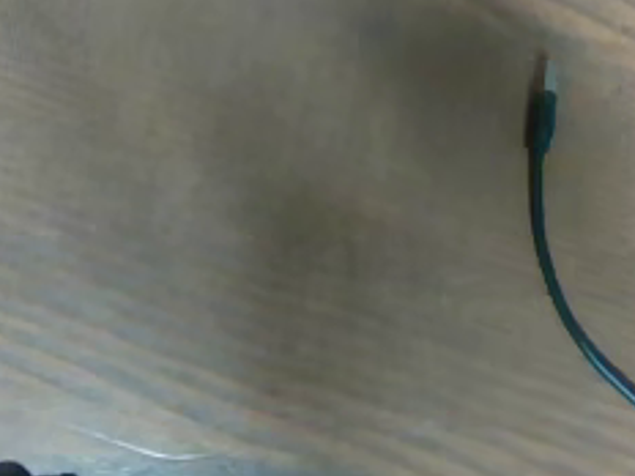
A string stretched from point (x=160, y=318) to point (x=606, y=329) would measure 16.1 cm.
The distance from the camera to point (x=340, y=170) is 33.2 cm.
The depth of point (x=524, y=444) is 31.4 cm.
